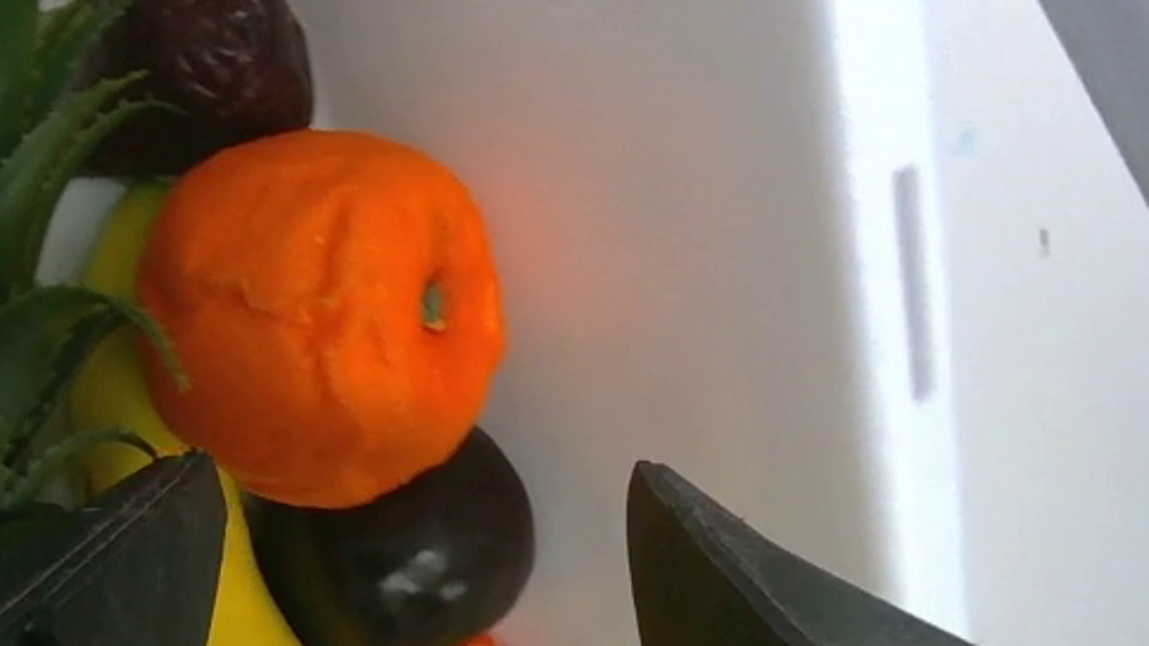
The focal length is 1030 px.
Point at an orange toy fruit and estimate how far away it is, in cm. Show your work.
Position in the image: (316, 267)
Edges: (298, 132), (346, 507)
Apparent size = √((346 - 298)² + (507 - 132)²) = 378 px
Real size ≈ 6.8 cm
Depth = focal length × real size / apparent size = 1030 × 6.8 / 378 = 18.5 cm
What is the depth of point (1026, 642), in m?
0.52
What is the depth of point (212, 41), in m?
0.20
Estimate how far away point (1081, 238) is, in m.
0.49
